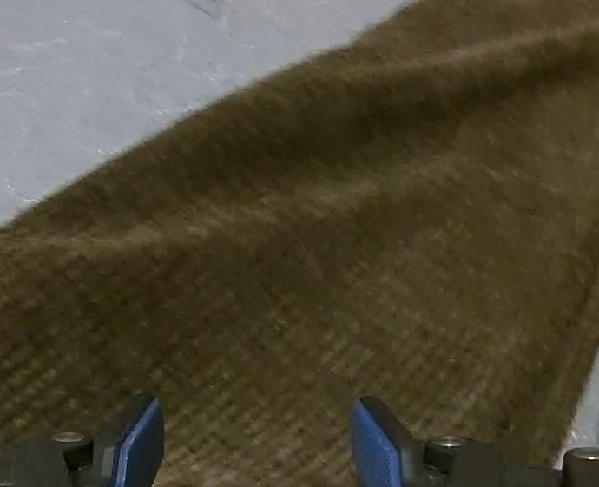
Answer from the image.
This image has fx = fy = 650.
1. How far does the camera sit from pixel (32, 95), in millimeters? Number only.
409
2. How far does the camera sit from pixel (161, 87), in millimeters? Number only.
421
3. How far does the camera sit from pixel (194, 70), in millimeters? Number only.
437
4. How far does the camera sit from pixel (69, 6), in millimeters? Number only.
505
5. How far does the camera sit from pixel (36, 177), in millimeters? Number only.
351
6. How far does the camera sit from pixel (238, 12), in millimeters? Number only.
505
